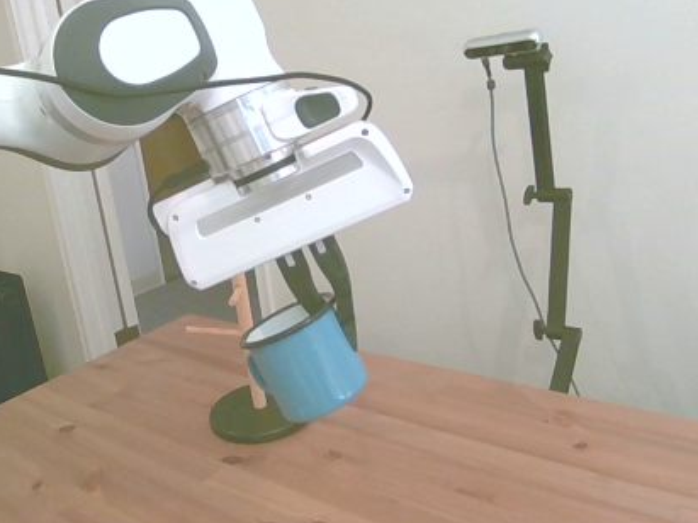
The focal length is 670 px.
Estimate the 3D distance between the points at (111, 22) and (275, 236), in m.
0.201
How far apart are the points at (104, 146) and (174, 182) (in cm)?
7.9
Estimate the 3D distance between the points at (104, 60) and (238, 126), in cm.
10.9
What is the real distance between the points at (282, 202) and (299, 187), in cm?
1.8
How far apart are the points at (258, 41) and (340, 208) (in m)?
0.139
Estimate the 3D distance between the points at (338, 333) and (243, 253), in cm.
10.3
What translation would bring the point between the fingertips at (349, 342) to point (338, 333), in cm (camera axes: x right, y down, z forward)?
-0.9, -0.9, -1.2
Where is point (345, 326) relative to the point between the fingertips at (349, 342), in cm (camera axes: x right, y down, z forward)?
-0.4, -1.5, -1.4
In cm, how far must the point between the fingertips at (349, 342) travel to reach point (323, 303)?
4.4
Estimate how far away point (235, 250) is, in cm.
54.0
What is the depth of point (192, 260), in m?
0.546
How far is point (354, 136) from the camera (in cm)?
50.2
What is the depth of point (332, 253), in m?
0.539
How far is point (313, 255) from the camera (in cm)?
54.1
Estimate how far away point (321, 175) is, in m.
0.521
